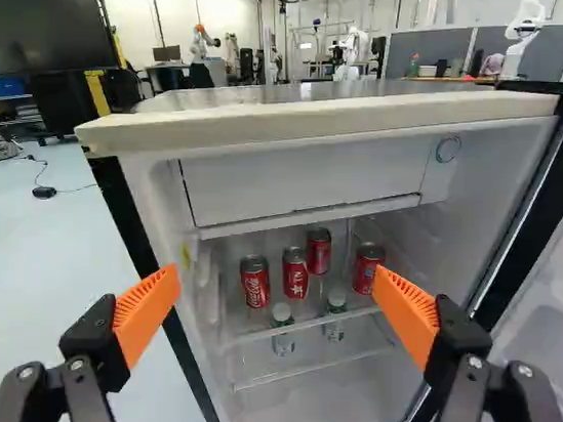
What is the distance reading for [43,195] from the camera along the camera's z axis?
1918mm

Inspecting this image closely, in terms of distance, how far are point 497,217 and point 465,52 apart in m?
3.104

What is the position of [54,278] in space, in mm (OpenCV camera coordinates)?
(-1074, 319, 1128)

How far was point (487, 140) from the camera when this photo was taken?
0.315 metres

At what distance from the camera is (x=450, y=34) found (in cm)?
246.0

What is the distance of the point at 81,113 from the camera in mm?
3366

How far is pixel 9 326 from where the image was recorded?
89.5 centimetres

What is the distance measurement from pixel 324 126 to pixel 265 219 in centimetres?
17.4

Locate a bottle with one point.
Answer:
(281, 321)

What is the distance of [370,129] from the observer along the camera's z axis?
8.35 inches

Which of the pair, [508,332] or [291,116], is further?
[508,332]

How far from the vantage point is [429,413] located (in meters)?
0.522

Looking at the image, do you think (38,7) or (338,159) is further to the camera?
(38,7)

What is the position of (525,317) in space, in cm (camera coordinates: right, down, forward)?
(28.4, 12.4, 27.8)

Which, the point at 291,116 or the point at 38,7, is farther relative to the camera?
the point at 38,7

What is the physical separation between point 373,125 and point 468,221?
0.263 meters

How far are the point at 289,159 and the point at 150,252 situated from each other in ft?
0.585

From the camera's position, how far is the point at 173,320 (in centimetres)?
29.0
